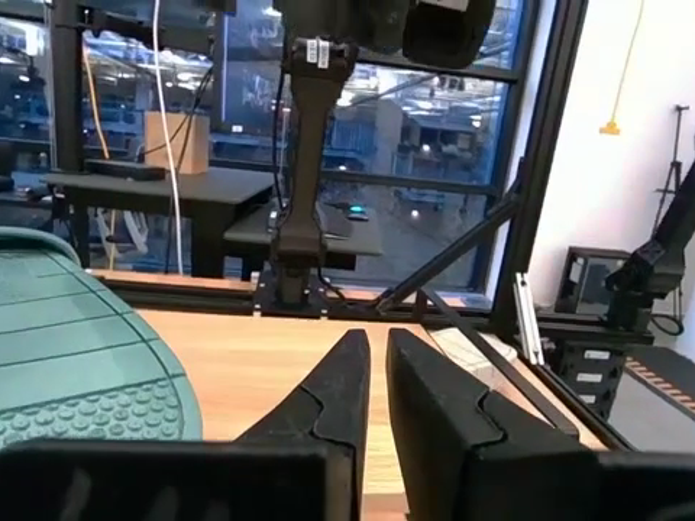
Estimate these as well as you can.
What's the depth of point column 597, row 143 in this frame?
1. 2.41 m
2. 3.73 m
Answer: 2. 3.73 m
How do point column 265, row 287 and point column 296, row 246 compare, which is closer to the camera?
1. point column 265, row 287
2. point column 296, row 246
Answer: 2. point column 296, row 246
If you measured from the camera, would point column 349, row 236 or point column 660, row 120 be closer?
1. point column 349, row 236
2. point column 660, row 120
Answer: 1. point column 349, row 236
i need the depth for point column 533, row 125
1. 7.41 m
2. 3.51 m
3. 0.79 m
4. 1.66 m
Answer: 3. 0.79 m
For this image, determine the depth of point column 469, row 168.
1. 3.77 m
2. 1.93 m
3. 7.34 m
4. 0.99 m
Answer: 1. 3.77 m
